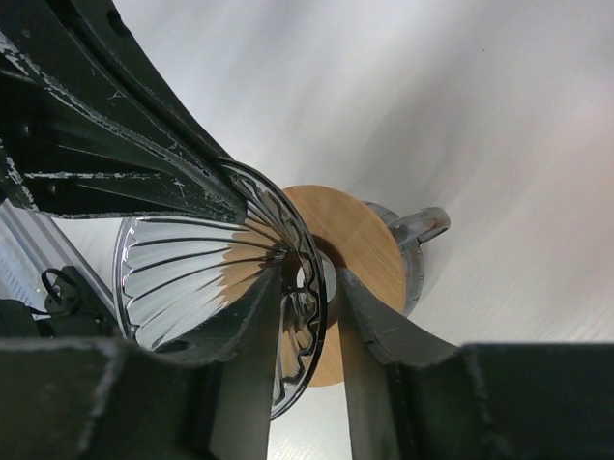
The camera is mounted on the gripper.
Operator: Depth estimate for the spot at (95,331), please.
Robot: 42.2 cm
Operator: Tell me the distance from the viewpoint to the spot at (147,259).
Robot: 18.1 cm
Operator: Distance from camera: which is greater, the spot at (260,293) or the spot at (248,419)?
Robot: The spot at (260,293)
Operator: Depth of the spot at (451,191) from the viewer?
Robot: 28.8 cm
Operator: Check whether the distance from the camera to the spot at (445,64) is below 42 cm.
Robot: Yes
